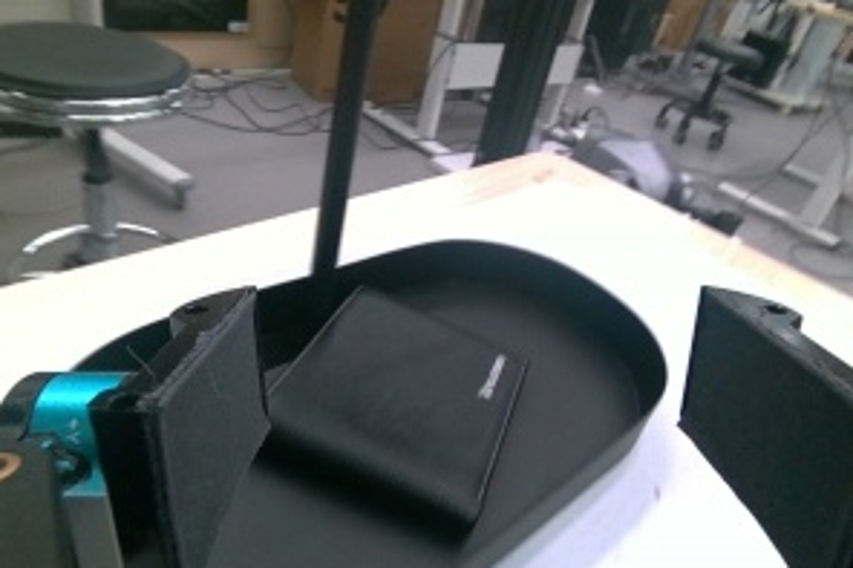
Input: teleop here, will the black wallet at (399, 402) fit between the pads at 3 inches open?
Output: no
Input: What depth would a depth sensor at the camera report for the black wallet at (399, 402) in inches?
Output: approx. 10.6 inches
